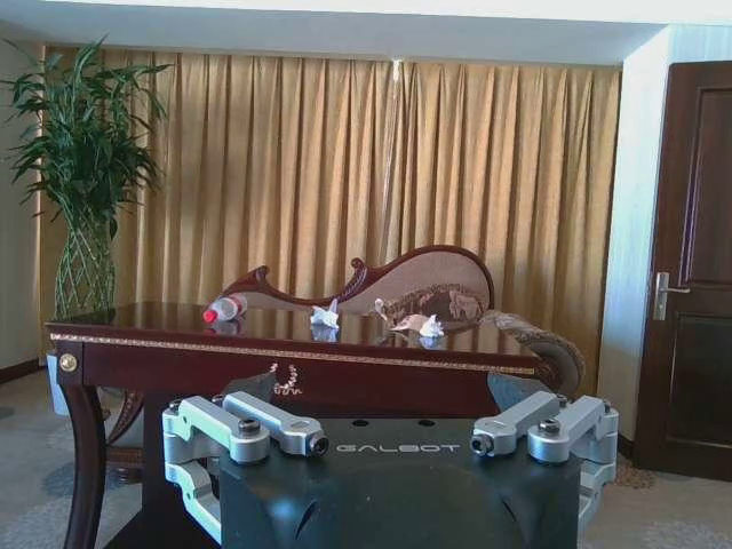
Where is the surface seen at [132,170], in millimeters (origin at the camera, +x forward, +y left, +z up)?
(2721, 1407, 652)

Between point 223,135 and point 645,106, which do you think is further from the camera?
point 223,135

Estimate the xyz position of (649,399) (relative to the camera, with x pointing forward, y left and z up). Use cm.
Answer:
(221.9, -143.4, -61.2)

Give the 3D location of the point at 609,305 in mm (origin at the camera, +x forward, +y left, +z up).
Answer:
(2703, -1499, -173)

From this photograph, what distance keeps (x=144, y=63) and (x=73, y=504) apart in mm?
3020

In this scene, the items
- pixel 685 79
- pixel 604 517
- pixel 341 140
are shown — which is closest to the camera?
pixel 604 517

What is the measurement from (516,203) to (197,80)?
7.979 ft

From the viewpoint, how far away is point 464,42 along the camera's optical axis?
265.5cm

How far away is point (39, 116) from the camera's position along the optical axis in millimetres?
2894

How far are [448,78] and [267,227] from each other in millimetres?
1660

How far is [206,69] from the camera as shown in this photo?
316.6 centimetres

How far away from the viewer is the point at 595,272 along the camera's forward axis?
312.8cm

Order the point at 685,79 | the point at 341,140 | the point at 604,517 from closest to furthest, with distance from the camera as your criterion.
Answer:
the point at 604,517 < the point at 685,79 < the point at 341,140

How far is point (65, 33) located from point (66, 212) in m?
1.260

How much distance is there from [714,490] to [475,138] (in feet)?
7.846

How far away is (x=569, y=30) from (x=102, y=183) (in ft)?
8.855

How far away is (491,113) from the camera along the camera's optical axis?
3140 mm

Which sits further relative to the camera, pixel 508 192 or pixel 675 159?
pixel 508 192

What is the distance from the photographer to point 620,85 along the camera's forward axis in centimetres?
309.2

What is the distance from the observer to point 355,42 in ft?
9.073

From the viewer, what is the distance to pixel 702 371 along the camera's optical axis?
216.0 cm

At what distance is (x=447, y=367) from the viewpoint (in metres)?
1.038
